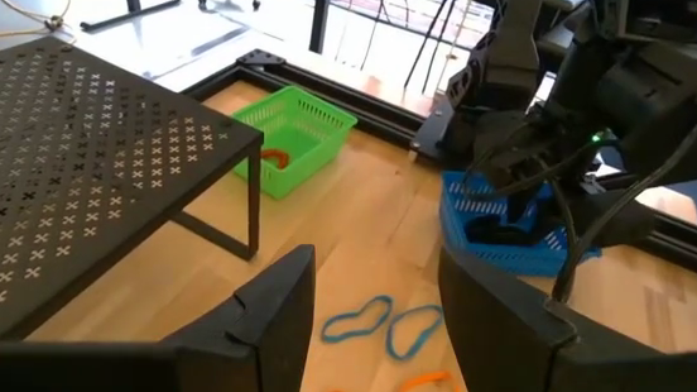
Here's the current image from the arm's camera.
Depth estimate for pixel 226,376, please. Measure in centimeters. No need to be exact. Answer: I'd say 5 cm.
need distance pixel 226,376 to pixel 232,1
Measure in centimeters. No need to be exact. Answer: Around 344 cm.
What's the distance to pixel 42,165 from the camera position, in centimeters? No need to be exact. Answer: Roughly 24 cm from the viewpoint.
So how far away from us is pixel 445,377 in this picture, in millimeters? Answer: Somewhere near 357 mm.
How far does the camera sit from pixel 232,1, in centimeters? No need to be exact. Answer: The depth is 303 cm.
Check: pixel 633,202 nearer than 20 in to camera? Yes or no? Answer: yes
